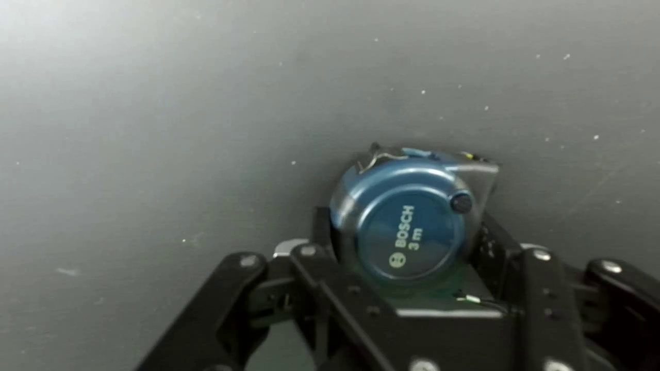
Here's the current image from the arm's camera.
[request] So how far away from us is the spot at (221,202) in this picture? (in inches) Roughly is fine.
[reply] 7 inches
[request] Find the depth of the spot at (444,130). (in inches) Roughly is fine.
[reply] 7 inches
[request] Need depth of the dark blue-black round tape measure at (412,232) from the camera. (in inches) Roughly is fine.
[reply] 6 inches
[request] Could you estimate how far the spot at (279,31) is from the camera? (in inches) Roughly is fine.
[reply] 6 inches
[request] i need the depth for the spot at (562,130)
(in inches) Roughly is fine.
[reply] 7 inches
